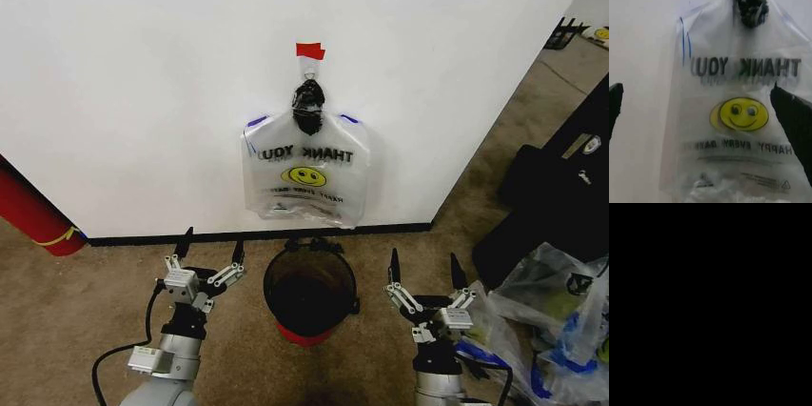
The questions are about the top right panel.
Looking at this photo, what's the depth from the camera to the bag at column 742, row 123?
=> 45.0 cm
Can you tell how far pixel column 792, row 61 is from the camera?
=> 43.7 cm
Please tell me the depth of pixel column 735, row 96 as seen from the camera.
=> 44.0 cm
